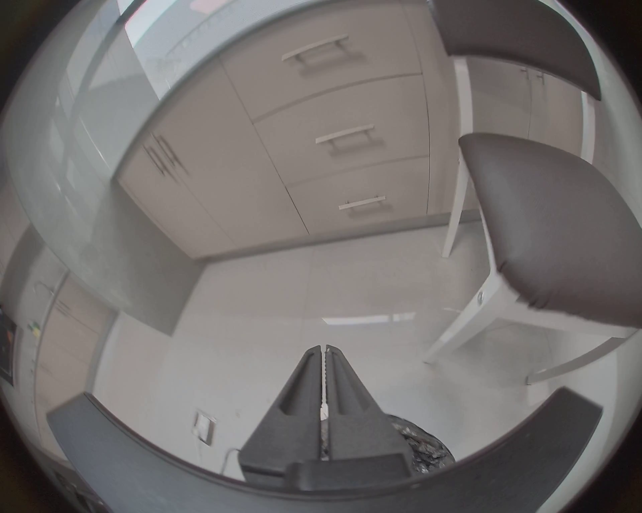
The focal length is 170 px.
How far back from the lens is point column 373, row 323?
~0.499 m
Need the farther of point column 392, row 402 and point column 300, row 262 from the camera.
Point column 300, row 262
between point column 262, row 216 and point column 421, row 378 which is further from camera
Point column 262, row 216
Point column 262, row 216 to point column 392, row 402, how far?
~0.727 m
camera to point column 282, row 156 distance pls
~0.452 m
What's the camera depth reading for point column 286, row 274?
~0.746 m
